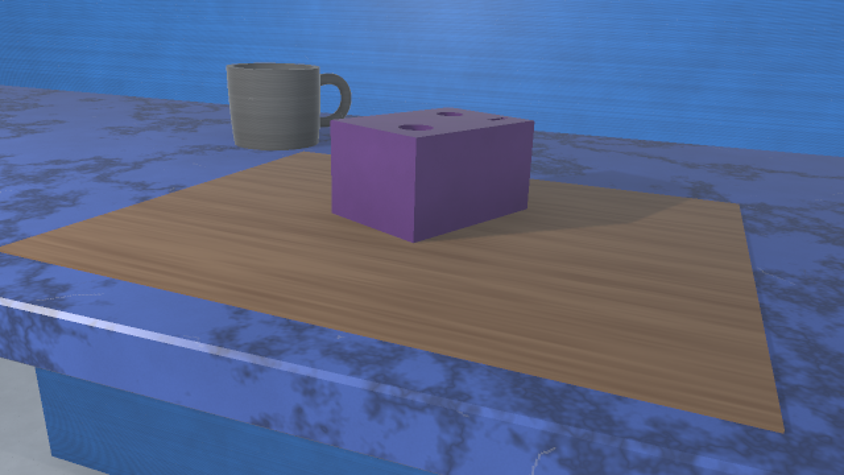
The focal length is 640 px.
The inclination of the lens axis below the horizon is 19°.
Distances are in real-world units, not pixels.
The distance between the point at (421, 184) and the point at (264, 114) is 25.8 cm.
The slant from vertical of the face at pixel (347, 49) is 0°.
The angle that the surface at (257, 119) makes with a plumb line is 3°.
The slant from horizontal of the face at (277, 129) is 86°.
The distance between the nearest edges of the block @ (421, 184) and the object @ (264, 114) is 16.9 cm.
